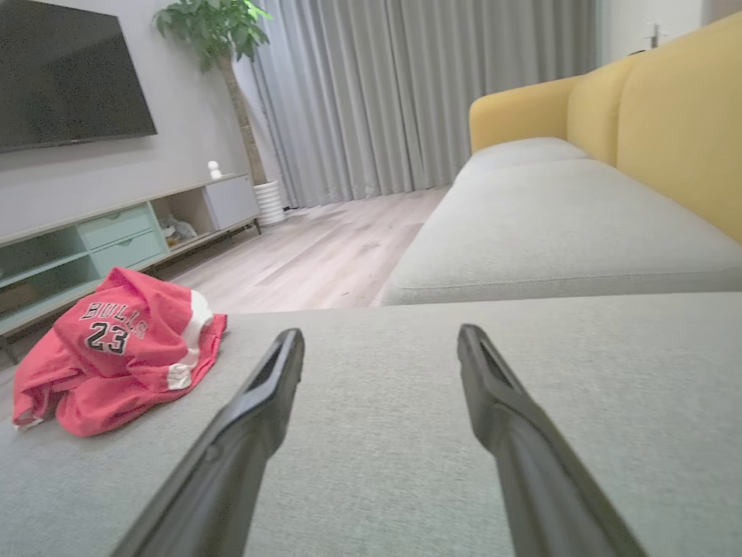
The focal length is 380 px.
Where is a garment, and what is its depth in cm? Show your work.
Location: (122, 357)
Opposite edges: (67, 312), (152, 406)
Size in the image = √((152 - 67)² + (406 - 312)²) = 127 px
True size ≈ 12.3 cm
Distance = focal length × true size / size in the image = 380 × 12.3 / 127 = 36.8 cm
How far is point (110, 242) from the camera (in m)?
2.008
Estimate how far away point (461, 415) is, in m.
0.265
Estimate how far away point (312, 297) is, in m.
1.625
